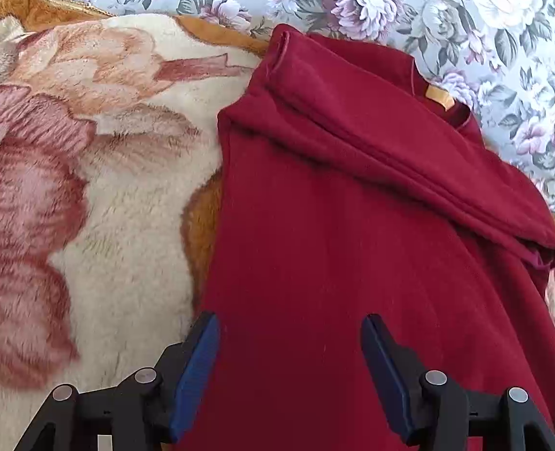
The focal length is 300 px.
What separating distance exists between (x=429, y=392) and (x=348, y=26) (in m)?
0.338

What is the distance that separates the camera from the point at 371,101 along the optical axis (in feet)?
0.682

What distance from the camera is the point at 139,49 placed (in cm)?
22.1

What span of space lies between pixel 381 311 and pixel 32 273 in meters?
0.181

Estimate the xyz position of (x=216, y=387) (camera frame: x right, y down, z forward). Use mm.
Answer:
(-27, 68, 112)

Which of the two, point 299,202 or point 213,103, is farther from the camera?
point 213,103

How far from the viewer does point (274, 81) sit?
0.193 meters

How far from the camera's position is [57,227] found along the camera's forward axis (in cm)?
12.5

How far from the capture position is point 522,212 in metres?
0.214

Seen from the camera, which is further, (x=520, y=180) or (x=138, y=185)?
(x=520, y=180)

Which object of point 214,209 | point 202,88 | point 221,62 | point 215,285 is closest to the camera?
point 215,285

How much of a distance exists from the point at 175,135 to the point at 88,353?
0.139 meters

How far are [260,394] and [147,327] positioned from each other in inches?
2.32

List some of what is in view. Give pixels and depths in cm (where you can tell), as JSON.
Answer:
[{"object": "dark red garment", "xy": [341, 233], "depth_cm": 16.5}, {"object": "plush floral blanket", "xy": [26, 203]}, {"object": "small yellow label", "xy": [438, 95], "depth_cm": 28.8}]

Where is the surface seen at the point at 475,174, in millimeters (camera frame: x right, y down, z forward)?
(171, -48, 217)

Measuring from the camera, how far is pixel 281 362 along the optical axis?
4.88 inches

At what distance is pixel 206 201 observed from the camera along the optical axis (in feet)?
0.548

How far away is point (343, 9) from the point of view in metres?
0.257
